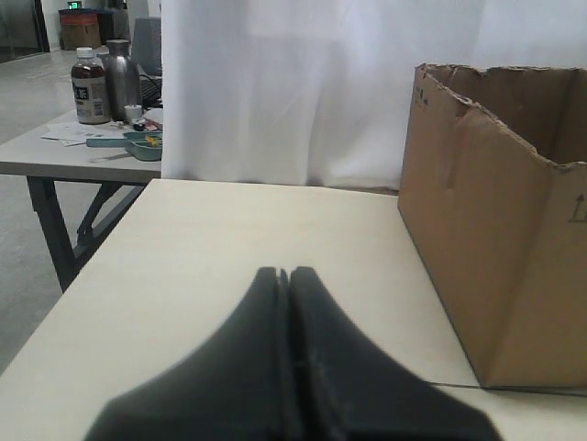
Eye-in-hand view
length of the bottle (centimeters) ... 17
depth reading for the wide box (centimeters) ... 36
